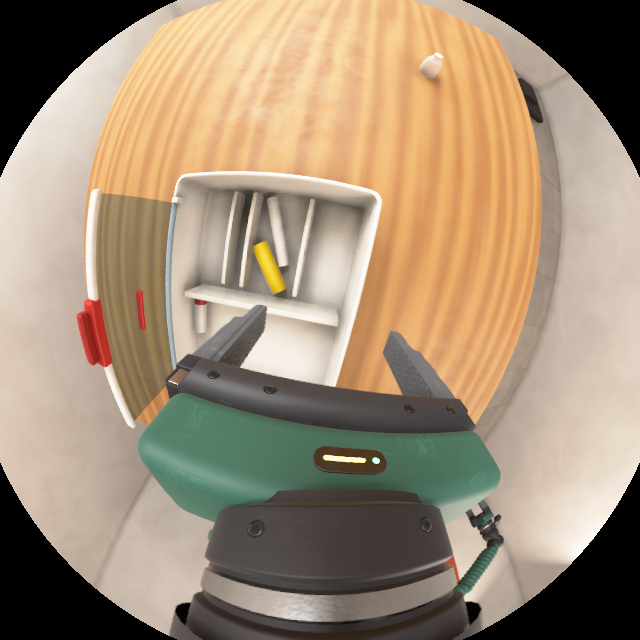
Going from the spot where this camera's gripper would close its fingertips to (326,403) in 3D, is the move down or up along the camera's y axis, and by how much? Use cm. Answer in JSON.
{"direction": "down", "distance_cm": 1.8}

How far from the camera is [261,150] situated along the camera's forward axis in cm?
25.2

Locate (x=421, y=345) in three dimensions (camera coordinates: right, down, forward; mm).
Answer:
(188, 47, 359)

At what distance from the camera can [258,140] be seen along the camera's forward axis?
245 millimetres

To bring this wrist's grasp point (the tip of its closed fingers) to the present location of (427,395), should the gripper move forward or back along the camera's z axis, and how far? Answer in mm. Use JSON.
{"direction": "back", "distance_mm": 83}

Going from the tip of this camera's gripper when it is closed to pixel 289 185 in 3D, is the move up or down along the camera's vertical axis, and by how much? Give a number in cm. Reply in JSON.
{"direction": "up", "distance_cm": 17.4}

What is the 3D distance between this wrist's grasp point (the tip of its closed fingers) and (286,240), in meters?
0.178

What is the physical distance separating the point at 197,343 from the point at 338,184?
0.352 meters

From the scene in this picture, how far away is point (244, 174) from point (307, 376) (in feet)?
1.090

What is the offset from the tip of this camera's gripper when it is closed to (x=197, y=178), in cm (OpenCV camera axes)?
(-16.2, -19.0, 0.9)

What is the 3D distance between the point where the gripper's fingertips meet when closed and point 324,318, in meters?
0.092

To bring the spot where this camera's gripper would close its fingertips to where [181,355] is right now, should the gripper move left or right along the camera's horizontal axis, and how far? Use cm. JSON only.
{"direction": "left", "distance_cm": 23.9}

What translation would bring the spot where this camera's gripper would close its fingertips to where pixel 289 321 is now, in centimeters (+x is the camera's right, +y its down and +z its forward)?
(-5.6, -0.7, 15.4)

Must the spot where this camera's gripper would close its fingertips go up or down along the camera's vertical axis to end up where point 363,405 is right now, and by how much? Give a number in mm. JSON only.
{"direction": "down", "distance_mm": 20}

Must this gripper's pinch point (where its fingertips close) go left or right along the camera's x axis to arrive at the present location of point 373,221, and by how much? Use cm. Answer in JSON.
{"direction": "right", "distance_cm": 5.1}

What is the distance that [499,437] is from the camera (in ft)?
4.521

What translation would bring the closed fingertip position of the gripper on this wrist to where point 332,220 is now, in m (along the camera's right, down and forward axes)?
(0.012, -0.155, 0.099)

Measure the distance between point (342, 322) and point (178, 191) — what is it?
0.293 meters

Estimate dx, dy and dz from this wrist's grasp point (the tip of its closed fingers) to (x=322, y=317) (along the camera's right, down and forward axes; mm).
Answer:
(-3, -13, 93)

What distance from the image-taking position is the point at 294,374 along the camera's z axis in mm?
375
